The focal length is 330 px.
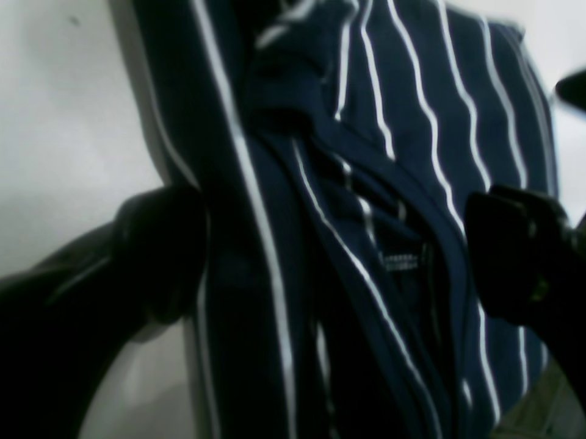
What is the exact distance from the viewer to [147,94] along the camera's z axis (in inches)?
4.39

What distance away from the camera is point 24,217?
0.107 metres

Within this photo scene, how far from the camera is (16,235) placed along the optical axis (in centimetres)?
10.5

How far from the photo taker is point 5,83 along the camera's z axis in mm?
109

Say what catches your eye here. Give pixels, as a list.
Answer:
- rumpled collar [380, 201]

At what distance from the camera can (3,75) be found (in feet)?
0.358

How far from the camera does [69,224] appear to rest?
112 millimetres

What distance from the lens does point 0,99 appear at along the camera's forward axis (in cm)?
10.8

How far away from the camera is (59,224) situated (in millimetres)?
110
